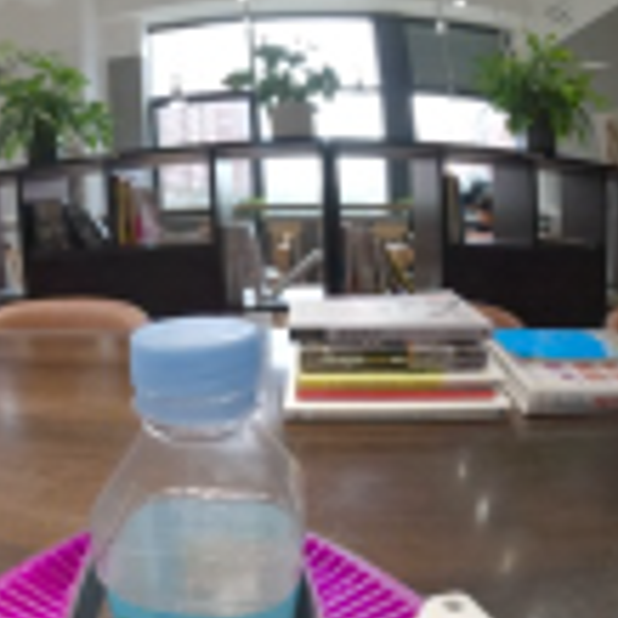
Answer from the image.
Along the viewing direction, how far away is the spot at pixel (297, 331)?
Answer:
535 millimetres.
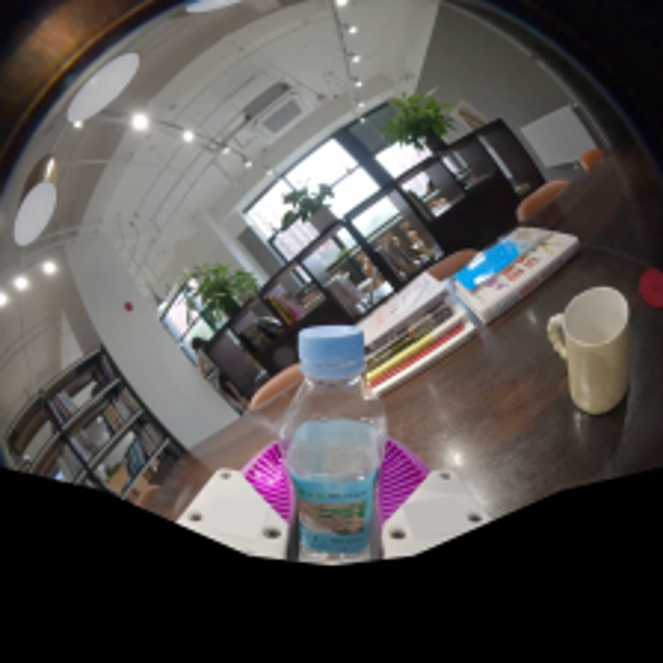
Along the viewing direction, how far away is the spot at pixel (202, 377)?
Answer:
2918 millimetres.
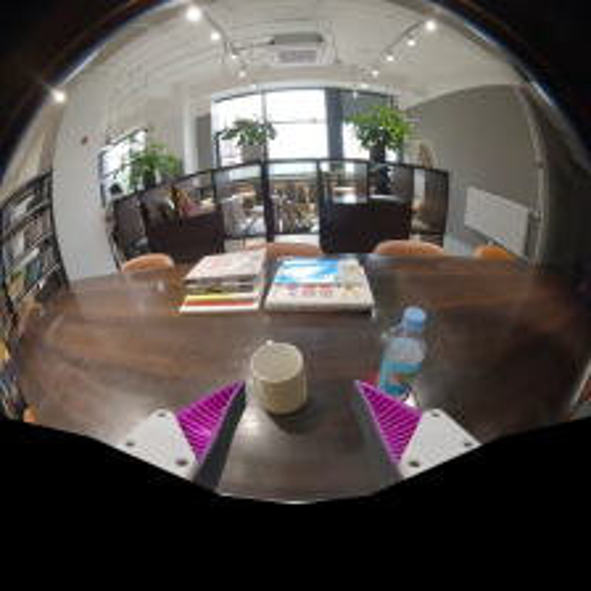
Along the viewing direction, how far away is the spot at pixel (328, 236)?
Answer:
1675 millimetres.
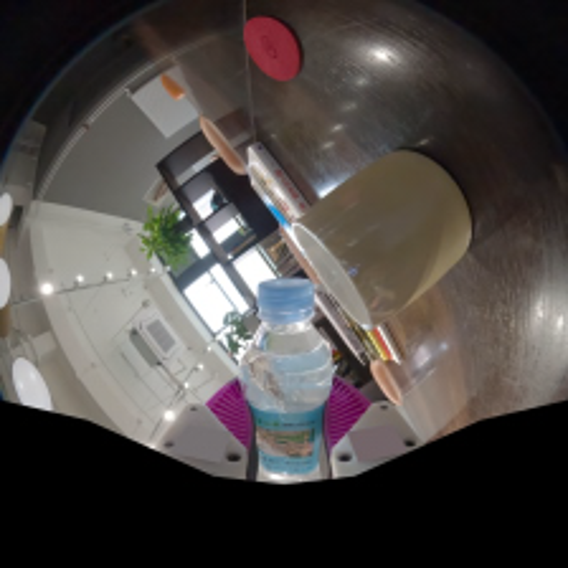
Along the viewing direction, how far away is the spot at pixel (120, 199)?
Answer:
3302 millimetres.
